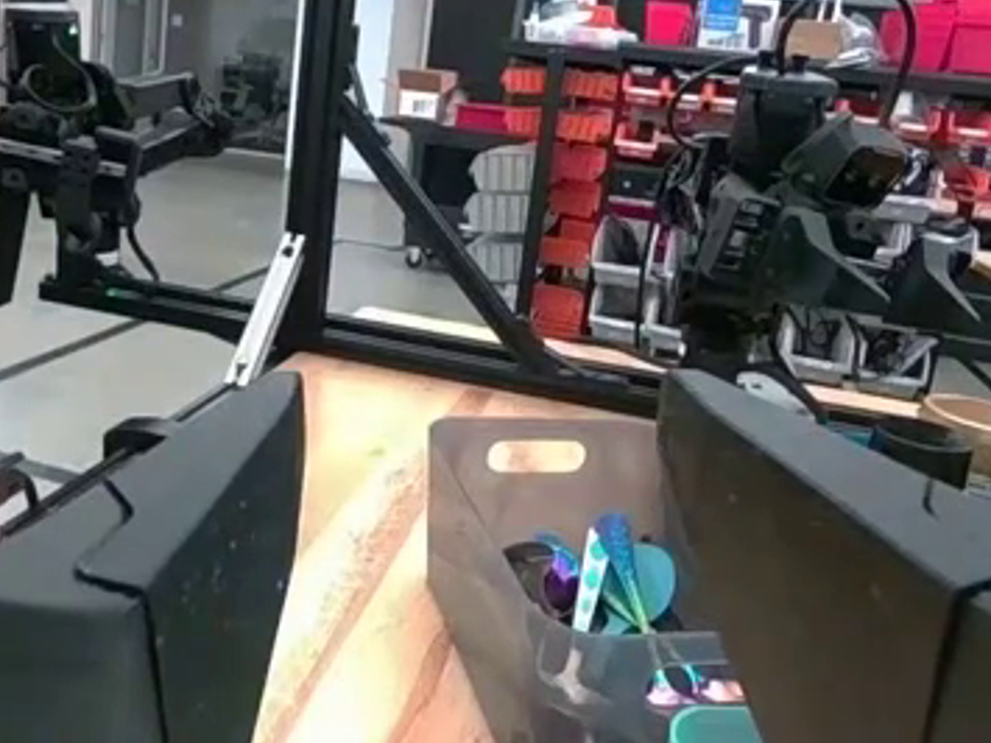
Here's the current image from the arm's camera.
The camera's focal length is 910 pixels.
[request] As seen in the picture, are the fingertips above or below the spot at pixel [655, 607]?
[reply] Above.
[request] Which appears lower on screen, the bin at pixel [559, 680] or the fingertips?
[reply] The bin at pixel [559, 680].
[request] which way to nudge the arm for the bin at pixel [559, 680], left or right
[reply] Right.
